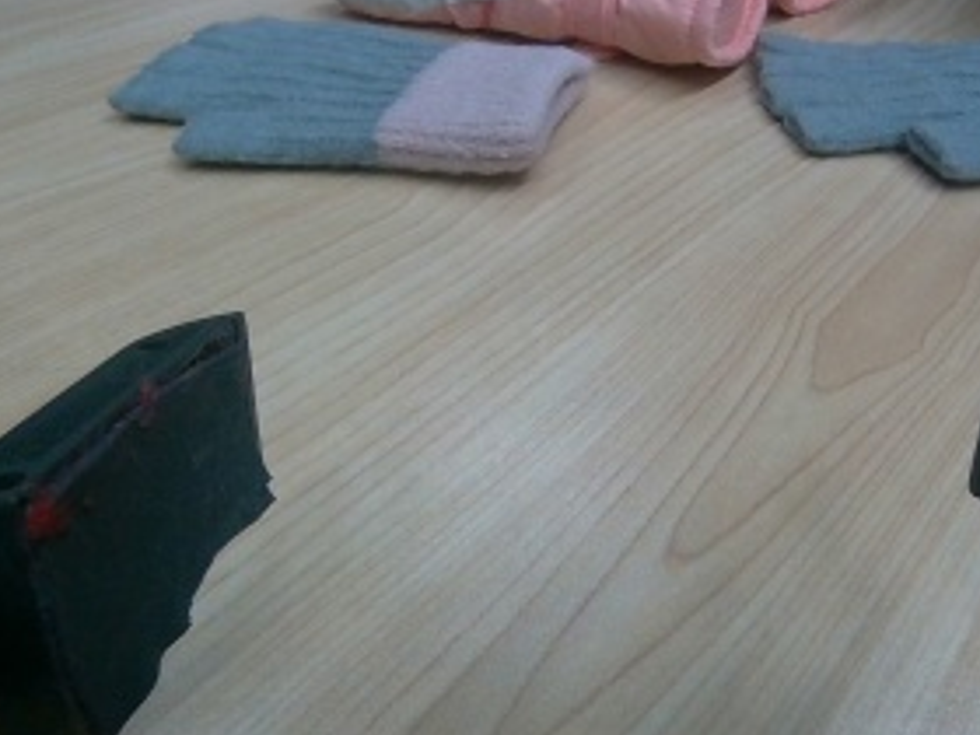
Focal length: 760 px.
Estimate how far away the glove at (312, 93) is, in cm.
27.0
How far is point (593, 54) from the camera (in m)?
0.315
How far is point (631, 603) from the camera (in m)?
0.134
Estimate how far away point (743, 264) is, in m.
0.211
